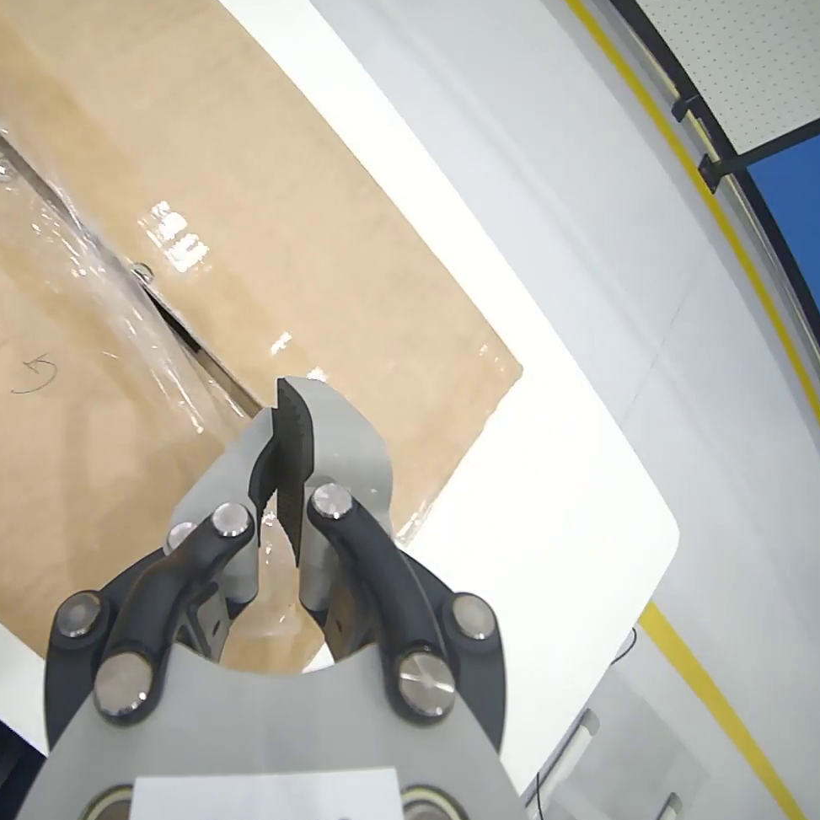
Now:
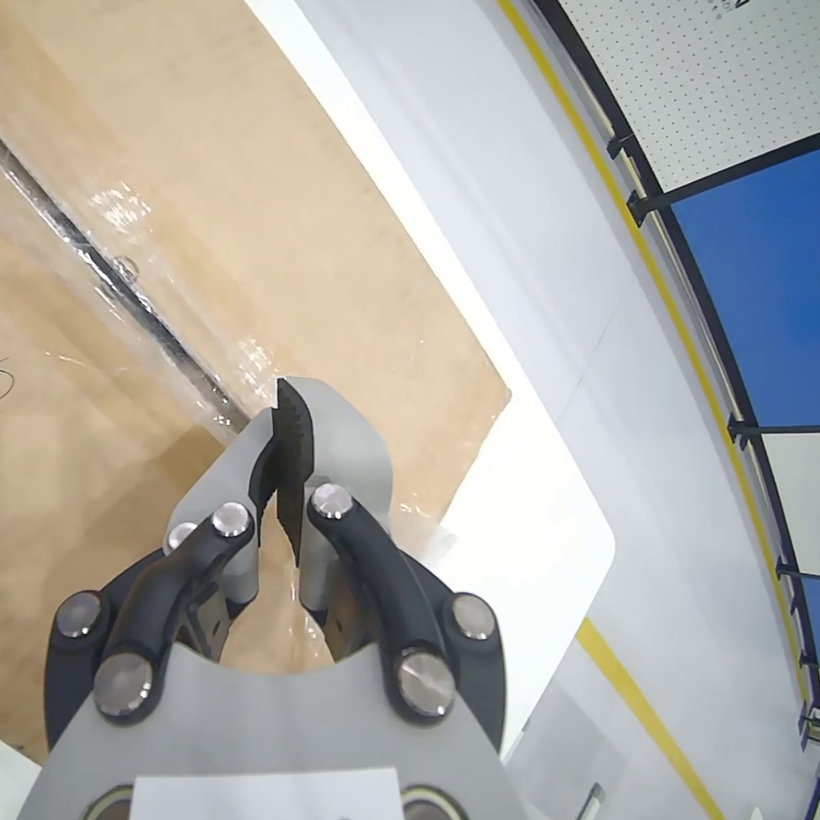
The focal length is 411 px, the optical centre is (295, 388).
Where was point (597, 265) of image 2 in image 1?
[667, 237]
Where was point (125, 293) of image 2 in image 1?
[145, 296]
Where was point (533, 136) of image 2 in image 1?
[587, 104]
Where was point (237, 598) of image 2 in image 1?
on the gripper
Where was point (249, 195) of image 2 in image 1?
[249, 200]
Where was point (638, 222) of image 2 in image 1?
[712, 188]
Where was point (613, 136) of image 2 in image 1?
[678, 98]
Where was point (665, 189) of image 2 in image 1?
[739, 150]
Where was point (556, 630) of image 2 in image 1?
[611, 621]
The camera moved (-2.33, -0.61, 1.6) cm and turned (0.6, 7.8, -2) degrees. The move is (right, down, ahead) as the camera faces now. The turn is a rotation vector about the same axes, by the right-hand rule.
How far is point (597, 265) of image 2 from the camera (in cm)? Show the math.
Match in image 1: (667, 237)
Lens distortion: too large to triangulate
Depth ≈ 164.9 cm
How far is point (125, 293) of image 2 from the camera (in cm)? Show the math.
Match in image 1: (145, 296)
Lens distortion: small
Corrected for the turn = (145, 296) rotated by (-0.6, -7.8, 2) degrees = (82, 288)
Shift in x = 82 - 125 = -43 px
Pixels from centre = 82 - 295 = -213 px
Depth = (focal length * move right - pixels from centre * move ahead) / shift = (411 * (-2.33) - (-213) * 1.6) / (-43) = (-957.63 - (-340.8)) / (-43) = -616.83 / (-43) = 14.3 cm
